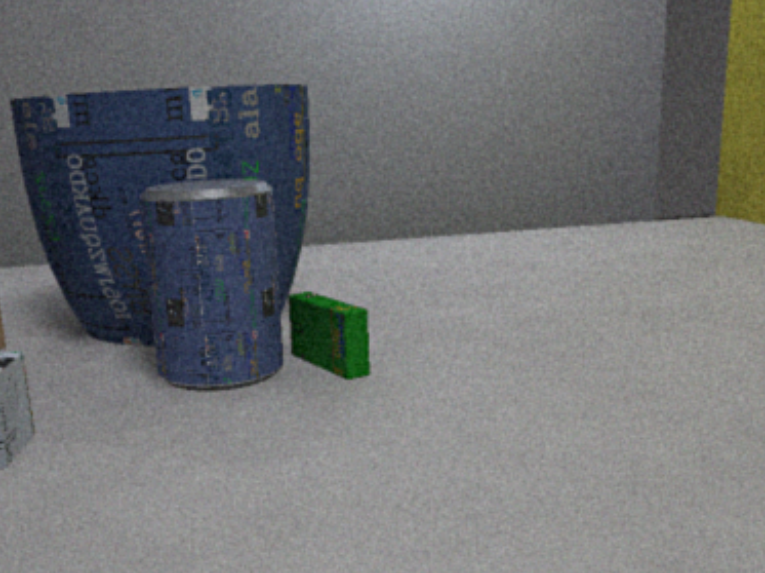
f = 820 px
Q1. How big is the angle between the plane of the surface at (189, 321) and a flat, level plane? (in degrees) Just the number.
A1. 90

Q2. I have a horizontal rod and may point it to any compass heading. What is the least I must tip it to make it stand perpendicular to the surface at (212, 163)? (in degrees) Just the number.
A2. 3

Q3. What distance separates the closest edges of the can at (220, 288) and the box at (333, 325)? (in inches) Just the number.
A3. 0.5

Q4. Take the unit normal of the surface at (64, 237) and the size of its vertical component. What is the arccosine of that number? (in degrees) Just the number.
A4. 81

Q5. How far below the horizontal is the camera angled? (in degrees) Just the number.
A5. 12

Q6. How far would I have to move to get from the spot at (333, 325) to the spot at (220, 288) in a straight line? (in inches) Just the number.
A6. 2.7

